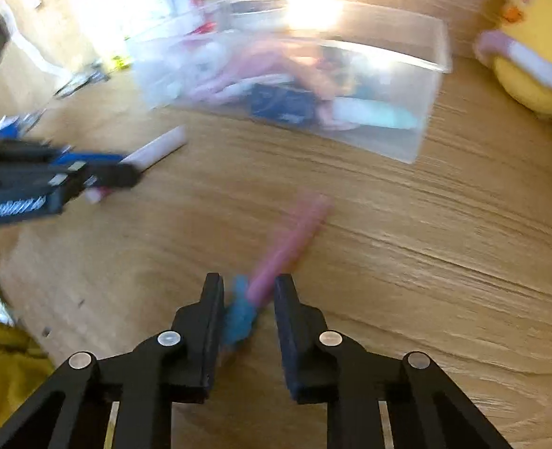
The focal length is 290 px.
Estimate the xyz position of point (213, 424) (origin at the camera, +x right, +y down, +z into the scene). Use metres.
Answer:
(-0.023, 0.082, 0.097)

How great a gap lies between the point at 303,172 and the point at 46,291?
0.18m

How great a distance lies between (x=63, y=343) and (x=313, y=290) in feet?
0.44

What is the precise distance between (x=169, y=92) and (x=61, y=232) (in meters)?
0.16

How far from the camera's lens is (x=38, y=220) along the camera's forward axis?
0.18 metres

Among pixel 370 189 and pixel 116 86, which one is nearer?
pixel 370 189

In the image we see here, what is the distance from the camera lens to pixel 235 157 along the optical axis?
0.20 meters

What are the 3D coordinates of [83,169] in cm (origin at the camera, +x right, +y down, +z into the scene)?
(-10.8, -3.0, 13.7)

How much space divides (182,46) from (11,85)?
36.9 cm

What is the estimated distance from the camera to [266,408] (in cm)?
10.1

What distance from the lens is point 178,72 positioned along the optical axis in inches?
8.35

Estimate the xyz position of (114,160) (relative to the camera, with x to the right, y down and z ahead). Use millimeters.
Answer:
(-116, -46, 184)

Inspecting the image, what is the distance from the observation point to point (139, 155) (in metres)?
0.19

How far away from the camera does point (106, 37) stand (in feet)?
1.04

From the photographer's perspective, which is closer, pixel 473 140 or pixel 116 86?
pixel 473 140

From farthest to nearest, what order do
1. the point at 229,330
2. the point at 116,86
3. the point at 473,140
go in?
the point at 116,86 → the point at 473,140 → the point at 229,330

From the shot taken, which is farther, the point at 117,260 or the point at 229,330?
the point at 117,260

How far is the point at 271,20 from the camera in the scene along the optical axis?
0.926 feet

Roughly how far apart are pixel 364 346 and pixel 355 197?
0.09m

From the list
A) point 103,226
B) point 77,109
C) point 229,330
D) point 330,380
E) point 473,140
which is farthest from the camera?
point 77,109

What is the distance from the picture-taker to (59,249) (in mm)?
158

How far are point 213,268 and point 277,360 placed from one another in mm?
57

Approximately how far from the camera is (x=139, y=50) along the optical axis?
0.20 m
